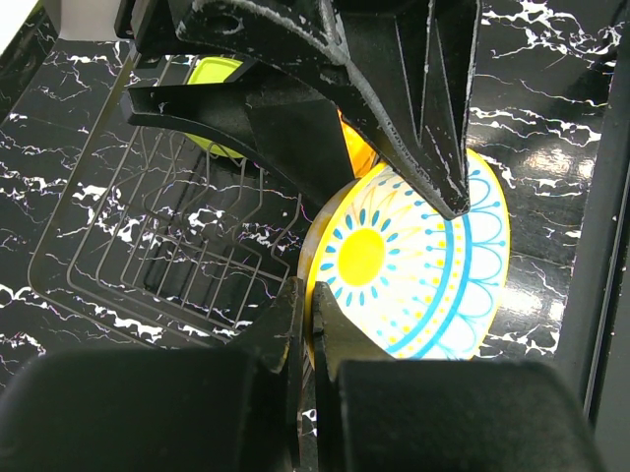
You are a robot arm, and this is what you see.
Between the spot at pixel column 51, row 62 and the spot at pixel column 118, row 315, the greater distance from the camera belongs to the spot at pixel column 51, row 62.
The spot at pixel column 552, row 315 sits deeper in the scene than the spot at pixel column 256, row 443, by 0.31 m.
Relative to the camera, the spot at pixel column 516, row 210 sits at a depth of 0.38 m.
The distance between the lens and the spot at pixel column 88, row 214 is 0.45 m.
